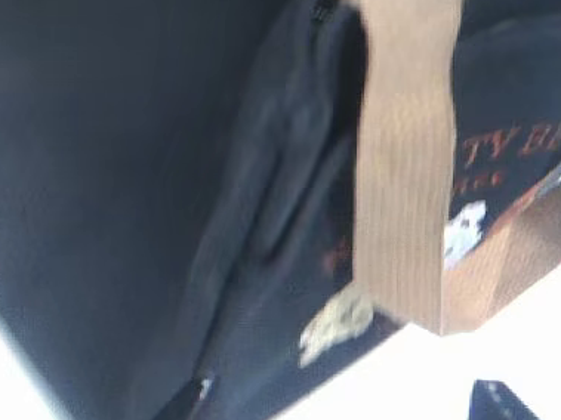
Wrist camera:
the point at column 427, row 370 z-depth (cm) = 24.9
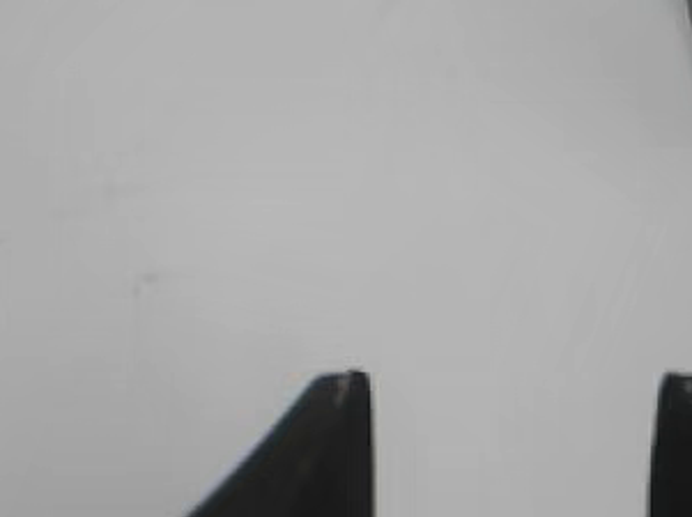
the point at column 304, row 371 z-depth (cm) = 37.9
